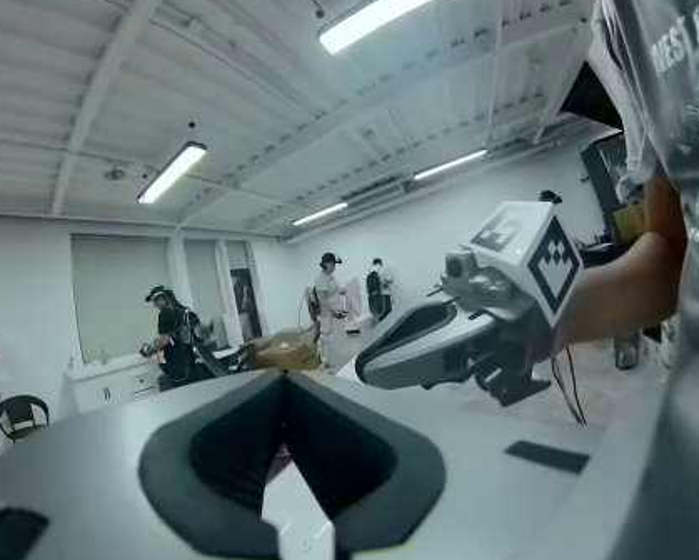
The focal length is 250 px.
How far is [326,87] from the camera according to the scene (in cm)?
181.8

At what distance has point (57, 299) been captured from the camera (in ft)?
5.48

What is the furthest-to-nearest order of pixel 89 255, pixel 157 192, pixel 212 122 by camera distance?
pixel 89 255
pixel 157 192
pixel 212 122

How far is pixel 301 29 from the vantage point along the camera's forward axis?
116.2cm

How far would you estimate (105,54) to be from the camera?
0.62 meters

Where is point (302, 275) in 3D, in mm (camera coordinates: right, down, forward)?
(-939, -78, 5074)

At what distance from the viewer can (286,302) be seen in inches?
197.22

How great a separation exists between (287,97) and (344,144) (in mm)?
1203

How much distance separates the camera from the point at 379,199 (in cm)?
438.7

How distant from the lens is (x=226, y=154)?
89.69 inches

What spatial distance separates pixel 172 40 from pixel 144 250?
3095 mm

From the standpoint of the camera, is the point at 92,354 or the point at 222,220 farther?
the point at 222,220

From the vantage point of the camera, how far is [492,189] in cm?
408.7

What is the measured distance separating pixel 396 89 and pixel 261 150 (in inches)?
60.89

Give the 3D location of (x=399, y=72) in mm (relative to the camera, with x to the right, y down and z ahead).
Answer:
(550, -1810, 1865)

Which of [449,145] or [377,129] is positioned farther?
[449,145]

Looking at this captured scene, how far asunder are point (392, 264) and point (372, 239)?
0.58m

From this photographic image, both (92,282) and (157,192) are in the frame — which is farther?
(92,282)

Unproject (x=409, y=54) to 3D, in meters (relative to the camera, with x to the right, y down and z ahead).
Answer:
(0.615, -1.827, 1.663)

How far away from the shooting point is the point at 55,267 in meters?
1.68

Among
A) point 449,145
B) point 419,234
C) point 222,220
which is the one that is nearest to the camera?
point 449,145

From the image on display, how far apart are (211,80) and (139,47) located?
0.57m

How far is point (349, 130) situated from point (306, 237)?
247.8 cm
